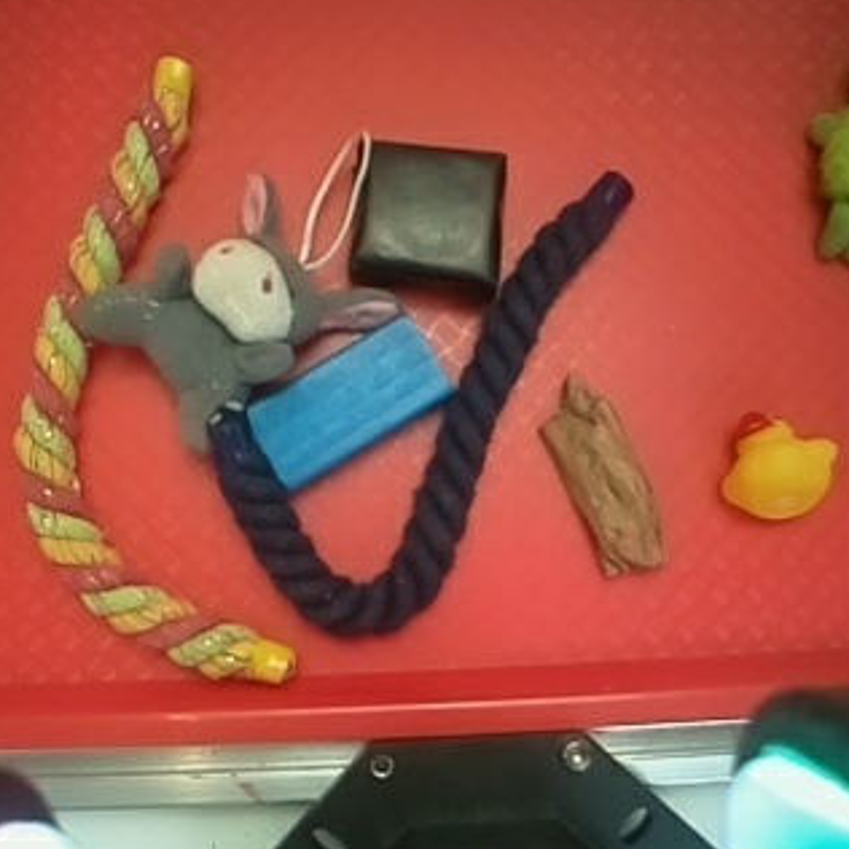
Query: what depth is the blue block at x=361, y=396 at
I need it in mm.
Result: ~279 millimeters
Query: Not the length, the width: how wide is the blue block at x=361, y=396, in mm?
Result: ~30 millimeters
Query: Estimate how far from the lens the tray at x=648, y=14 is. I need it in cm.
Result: ~30 centimeters
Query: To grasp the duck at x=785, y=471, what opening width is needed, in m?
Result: ~0.03 meters
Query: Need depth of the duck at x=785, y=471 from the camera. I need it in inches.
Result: ~11 inches
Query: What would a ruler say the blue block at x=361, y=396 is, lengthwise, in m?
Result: ~0.06 meters
